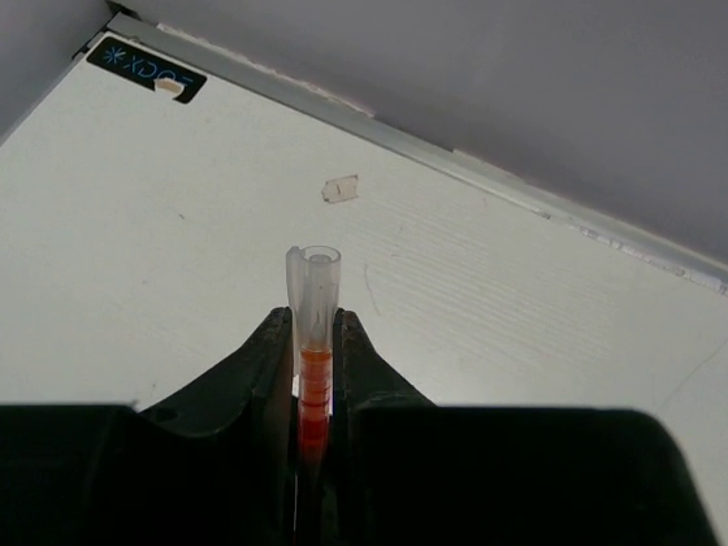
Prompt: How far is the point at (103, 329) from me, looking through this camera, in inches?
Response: 13.5 inches

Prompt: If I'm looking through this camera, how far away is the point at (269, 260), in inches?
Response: 14.6 inches

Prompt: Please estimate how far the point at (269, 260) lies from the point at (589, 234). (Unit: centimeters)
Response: 24.3 centimeters

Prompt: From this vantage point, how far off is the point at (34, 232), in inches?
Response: 14.5 inches

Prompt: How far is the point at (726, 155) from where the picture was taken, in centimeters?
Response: 32.8 centimeters

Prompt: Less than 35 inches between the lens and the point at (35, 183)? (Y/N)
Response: Y

